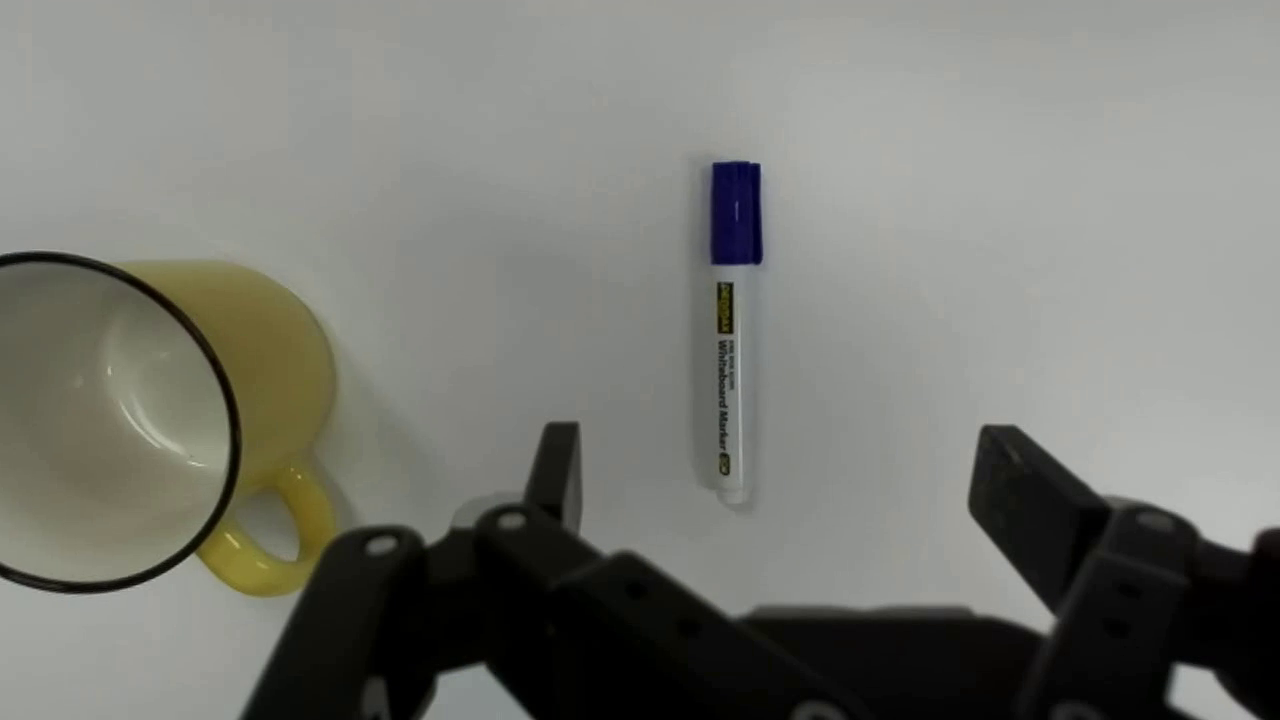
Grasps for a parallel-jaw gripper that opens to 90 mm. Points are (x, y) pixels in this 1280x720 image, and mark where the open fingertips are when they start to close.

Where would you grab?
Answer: [[687, 337], [779, 334]]

